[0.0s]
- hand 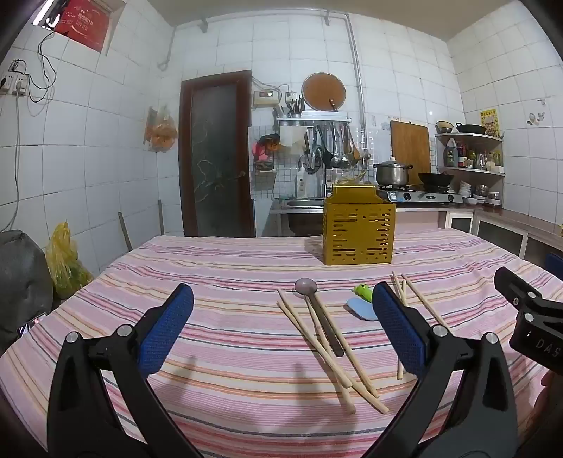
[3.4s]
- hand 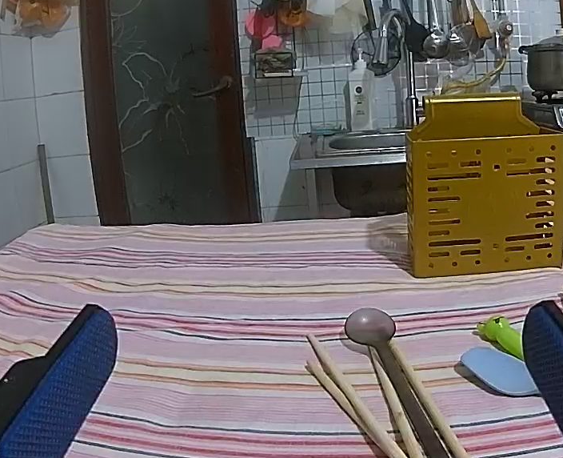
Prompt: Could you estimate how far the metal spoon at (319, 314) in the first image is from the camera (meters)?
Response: 0.27 m

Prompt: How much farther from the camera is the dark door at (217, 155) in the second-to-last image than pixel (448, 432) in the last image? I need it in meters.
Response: 1.47 m

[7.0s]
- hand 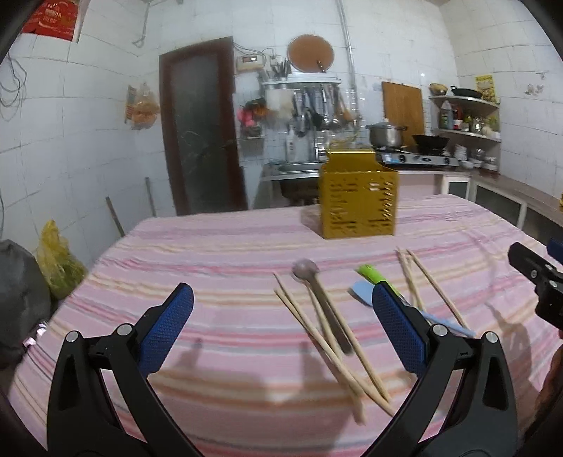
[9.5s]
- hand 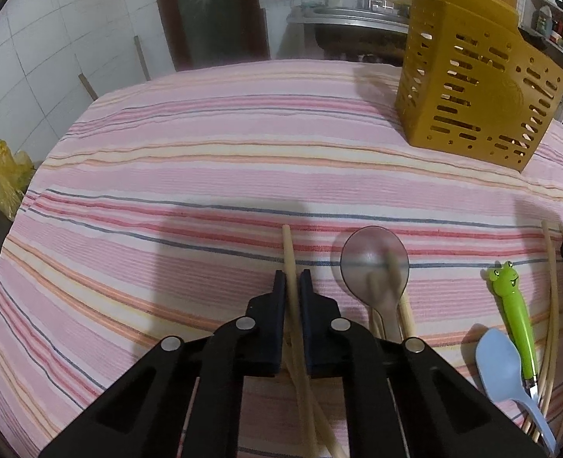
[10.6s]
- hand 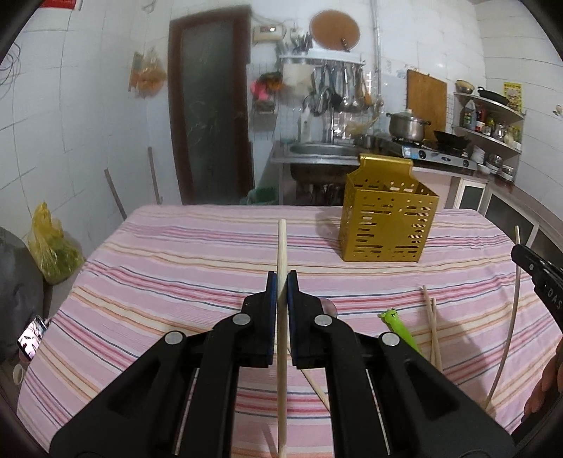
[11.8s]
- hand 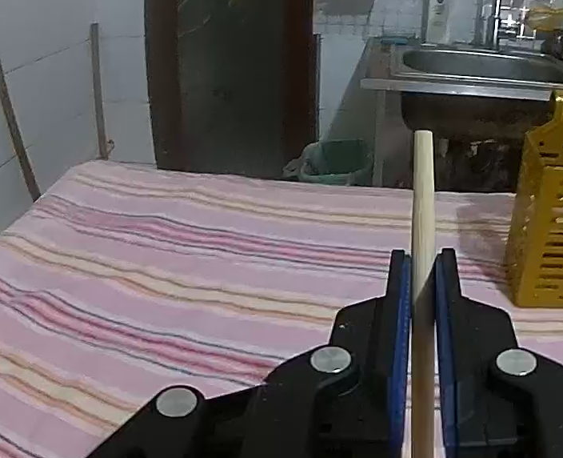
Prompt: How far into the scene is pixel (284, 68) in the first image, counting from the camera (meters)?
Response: 1.51 m

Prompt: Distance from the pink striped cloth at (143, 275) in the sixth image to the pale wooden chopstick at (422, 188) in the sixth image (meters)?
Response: 0.34 m

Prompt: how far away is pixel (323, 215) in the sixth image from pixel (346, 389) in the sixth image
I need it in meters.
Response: 0.44 m

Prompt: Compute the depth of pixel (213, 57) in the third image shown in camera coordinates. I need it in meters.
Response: 1.31 m

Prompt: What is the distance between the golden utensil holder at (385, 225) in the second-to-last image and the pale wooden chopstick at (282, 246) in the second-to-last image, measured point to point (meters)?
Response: 0.24 m

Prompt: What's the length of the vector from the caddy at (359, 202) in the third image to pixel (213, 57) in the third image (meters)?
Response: 1.72 m

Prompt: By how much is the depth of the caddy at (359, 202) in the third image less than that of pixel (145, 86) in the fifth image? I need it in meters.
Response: 0.78 m

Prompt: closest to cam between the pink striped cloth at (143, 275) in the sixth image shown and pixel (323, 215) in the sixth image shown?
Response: The pink striped cloth at (143, 275) in the sixth image shown

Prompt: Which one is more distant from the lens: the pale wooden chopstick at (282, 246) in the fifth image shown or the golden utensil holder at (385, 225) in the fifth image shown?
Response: The golden utensil holder

